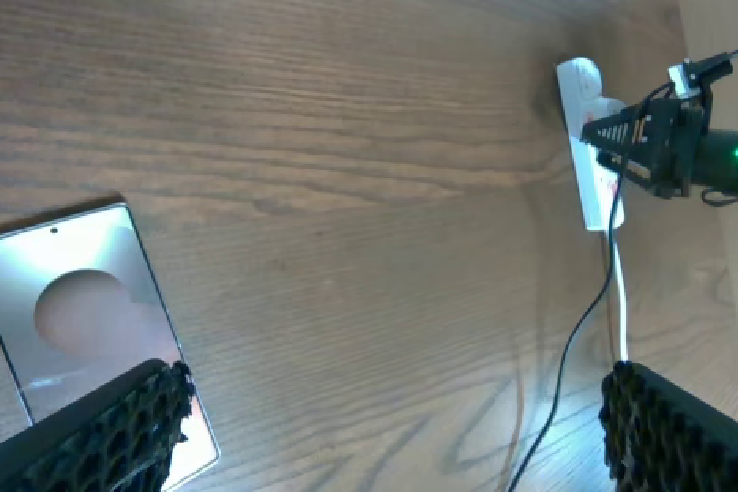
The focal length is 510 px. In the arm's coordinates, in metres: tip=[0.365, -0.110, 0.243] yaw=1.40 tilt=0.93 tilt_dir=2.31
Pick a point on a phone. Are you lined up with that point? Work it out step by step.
Phone: pixel (62, 270)
Going straight down, the gripper lands at: (107, 344)
Offset right in the picture ~ -0.028 m
Offset up in the picture ~ 0.039 m
Picture right, in the arm's axes = (cos(yaw), sin(yaw)) = (cos(1.40), sin(1.40)) = (0.170, 0.985)
Picture up, in the arm's axes = (-sin(yaw), cos(yaw)) = (-0.985, 0.170)
Move = offset right * picture right + offset up * picture up = -0.028 * (0.170, 0.985) + 0.039 * (-0.985, 0.170) = (-0.043, -0.021) m
New position = tip + move = (0.365, -0.110) + (-0.043, -0.021) = (0.322, -0.131) m
Distance to move = sqrt((-0.043)**2 + (-0.021)**2) = 0.048 m
Lined up (within 0.02 m)? 0.048 >= 0.02, so no
